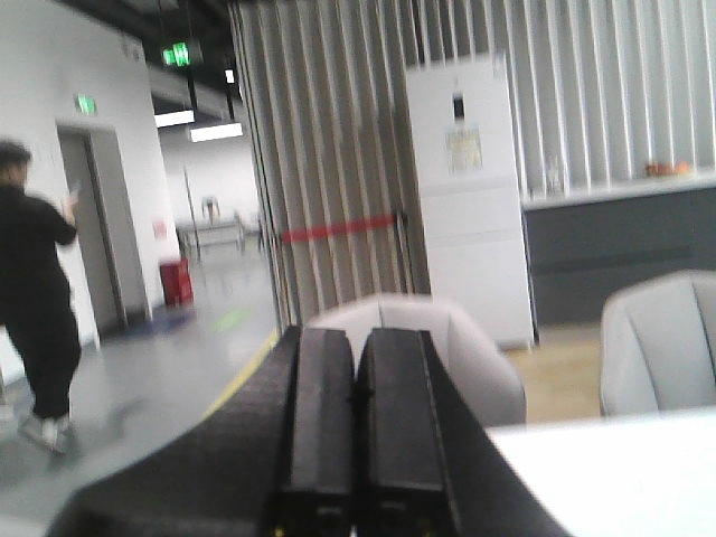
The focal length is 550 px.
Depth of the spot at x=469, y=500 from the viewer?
68 millimeters

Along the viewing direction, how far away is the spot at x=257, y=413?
82 millimeters

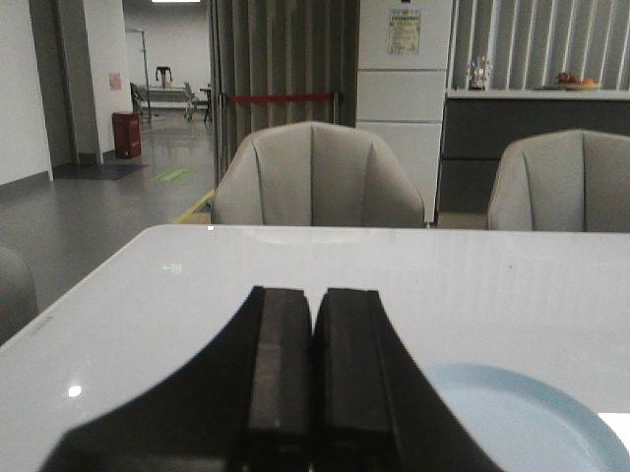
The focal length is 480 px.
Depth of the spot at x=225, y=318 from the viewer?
576 millimeters

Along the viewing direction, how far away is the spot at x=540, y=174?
1052 millimeters

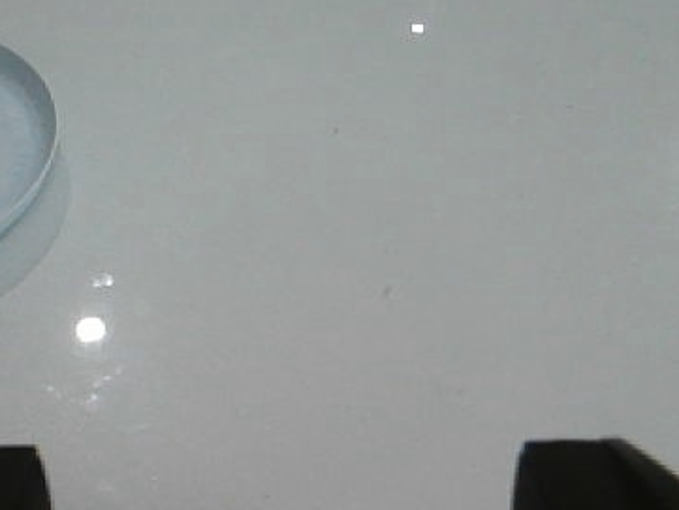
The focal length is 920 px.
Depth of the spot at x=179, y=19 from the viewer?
585 millimeters

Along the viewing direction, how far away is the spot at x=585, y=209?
521 millimeters

